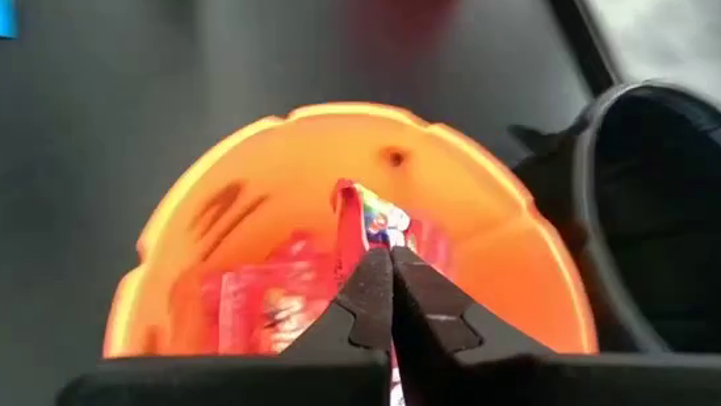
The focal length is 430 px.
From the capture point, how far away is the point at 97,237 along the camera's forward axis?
0.24 m

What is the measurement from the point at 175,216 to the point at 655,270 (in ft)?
1.14

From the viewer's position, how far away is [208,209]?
6.48 inches

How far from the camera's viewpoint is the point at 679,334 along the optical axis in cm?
29.4

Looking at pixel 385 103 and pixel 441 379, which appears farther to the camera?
pixel 385 103

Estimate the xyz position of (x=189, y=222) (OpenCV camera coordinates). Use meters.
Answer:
(-0.062, 0.007, 0.153)

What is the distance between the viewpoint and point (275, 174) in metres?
0.19

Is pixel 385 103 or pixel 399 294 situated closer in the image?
pixel 399 294

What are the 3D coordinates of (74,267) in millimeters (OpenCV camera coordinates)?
(-160, 36, 233)

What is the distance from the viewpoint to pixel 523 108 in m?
0.40

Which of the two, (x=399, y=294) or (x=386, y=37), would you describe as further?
(x=386, y=37)

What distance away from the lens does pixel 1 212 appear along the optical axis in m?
0.23

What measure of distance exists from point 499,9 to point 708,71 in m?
2.36

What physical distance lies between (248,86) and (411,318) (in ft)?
0.87

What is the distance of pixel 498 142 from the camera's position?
0.37 metres

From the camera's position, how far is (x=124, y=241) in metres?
0.25

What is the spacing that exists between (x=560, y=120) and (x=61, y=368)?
430mm
